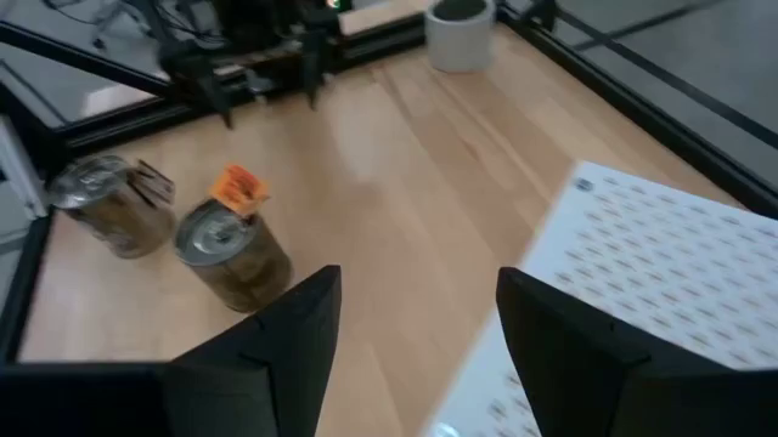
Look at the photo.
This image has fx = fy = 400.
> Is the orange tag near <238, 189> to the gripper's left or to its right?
left
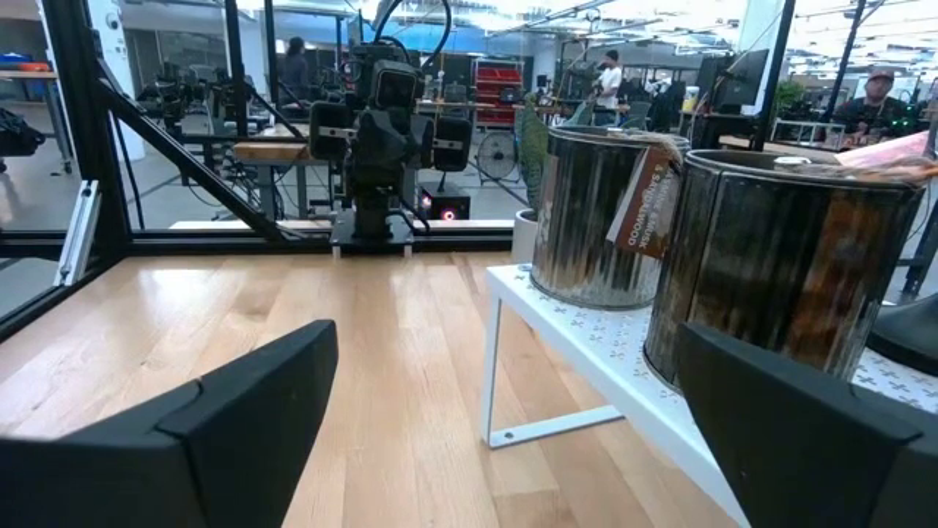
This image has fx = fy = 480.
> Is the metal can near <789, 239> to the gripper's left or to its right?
right
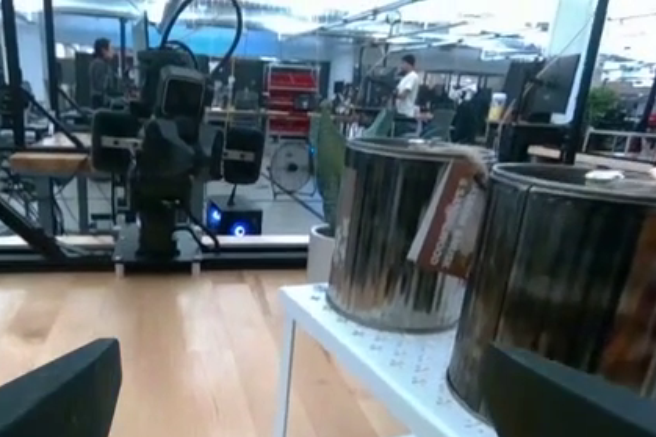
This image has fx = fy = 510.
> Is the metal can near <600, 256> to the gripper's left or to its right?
right
